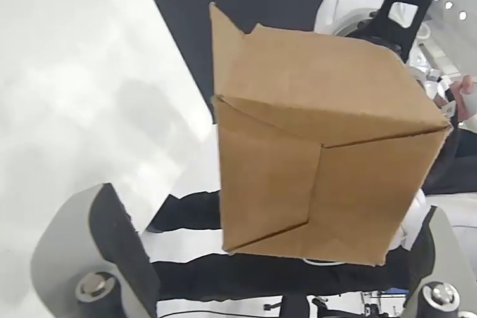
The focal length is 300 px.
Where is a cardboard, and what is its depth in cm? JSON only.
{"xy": [329, 134], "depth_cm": 10.8}
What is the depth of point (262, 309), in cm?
222.8
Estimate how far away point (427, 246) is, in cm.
10.1
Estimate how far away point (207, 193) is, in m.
1.128
